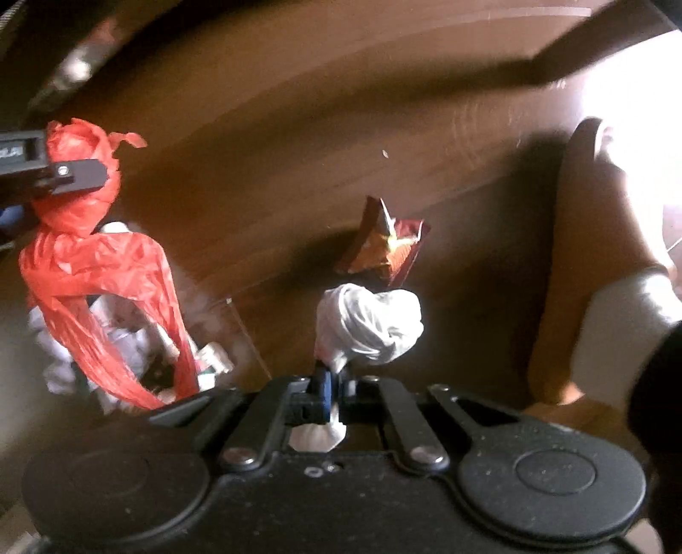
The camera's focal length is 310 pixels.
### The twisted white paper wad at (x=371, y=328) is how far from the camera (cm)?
11.3 cm

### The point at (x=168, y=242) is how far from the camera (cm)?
24.7 cm

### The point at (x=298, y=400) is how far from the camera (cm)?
9.2 cm

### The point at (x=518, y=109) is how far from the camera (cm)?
20.0 cm

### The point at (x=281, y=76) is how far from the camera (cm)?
20.9 cm

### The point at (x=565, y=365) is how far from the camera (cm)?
20.4 cm

